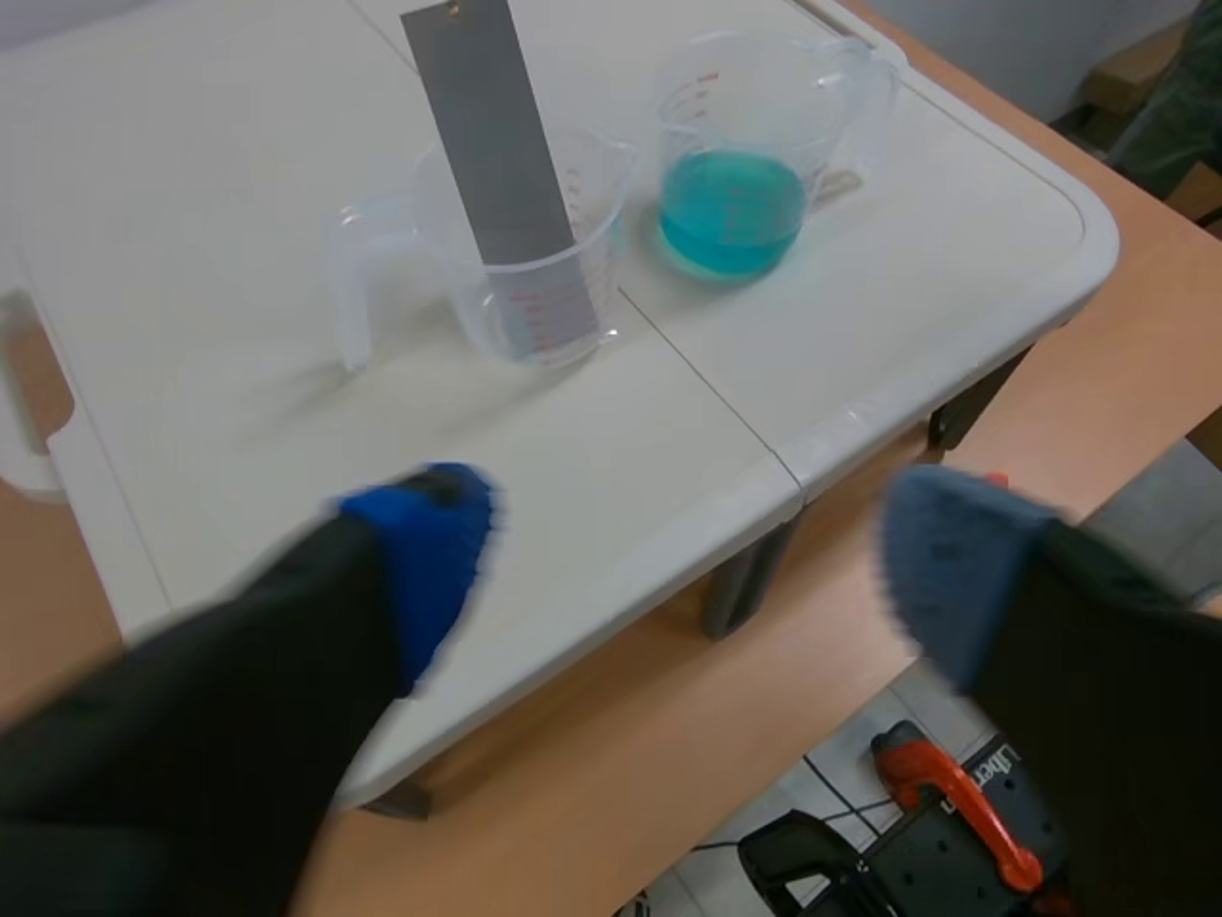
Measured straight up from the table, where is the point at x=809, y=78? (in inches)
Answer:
2.6
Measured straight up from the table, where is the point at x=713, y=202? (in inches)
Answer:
1.7
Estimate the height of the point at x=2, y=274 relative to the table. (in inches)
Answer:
0.0
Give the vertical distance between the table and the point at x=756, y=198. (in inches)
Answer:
2.0
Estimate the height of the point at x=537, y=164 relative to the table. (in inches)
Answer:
2.9
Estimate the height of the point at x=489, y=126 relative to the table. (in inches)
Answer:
3.5
